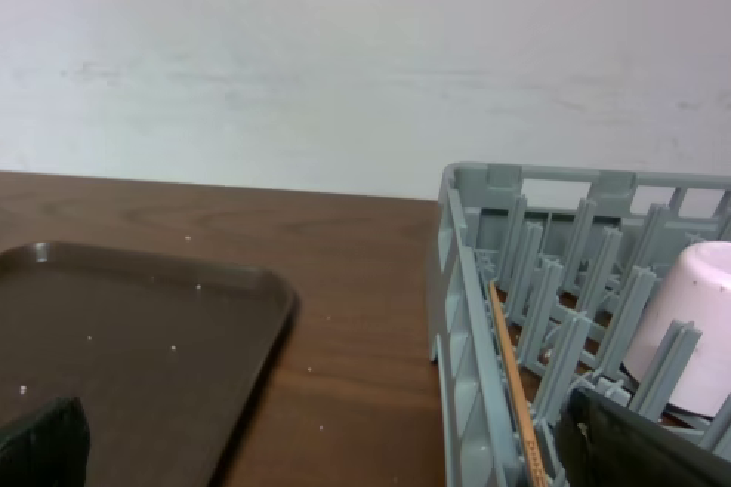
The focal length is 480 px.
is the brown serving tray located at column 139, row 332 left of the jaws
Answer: Yes.
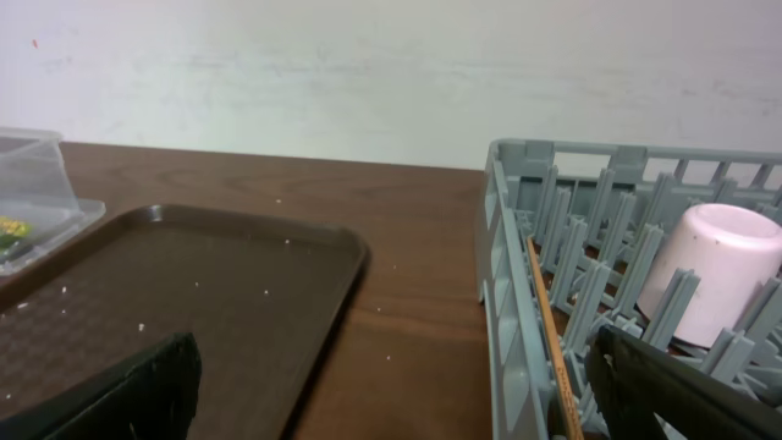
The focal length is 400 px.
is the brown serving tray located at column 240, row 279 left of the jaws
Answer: Yes.
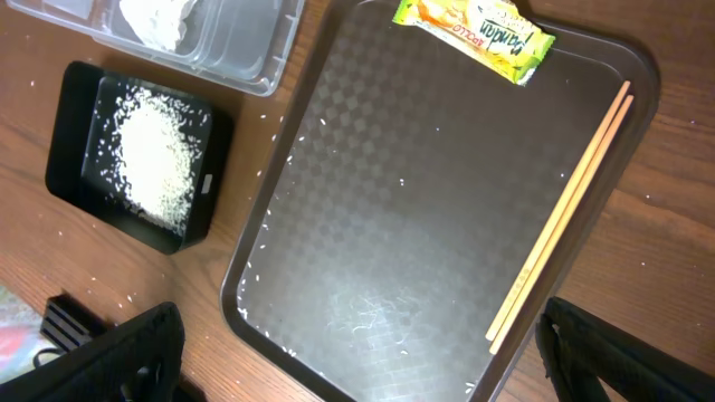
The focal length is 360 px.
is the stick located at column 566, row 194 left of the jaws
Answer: No.
